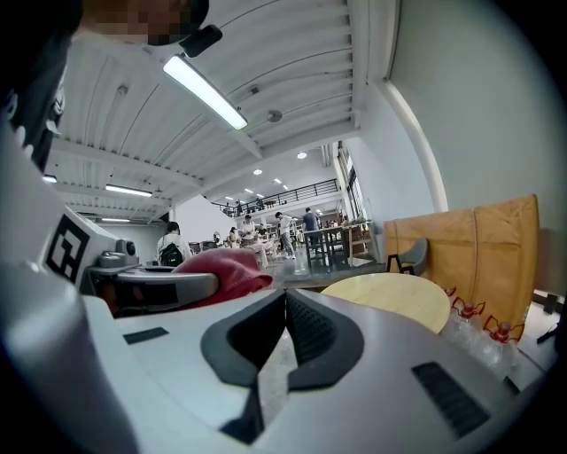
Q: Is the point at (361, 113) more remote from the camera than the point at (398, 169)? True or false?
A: true
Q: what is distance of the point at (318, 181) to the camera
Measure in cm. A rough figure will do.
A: Around 514 cm.
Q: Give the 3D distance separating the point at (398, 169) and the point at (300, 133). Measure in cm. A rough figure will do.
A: I get 184 cm.
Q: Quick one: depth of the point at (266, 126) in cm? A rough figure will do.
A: 197 cm or so.
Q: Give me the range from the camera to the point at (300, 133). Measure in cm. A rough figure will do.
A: Approximately 229 cm.
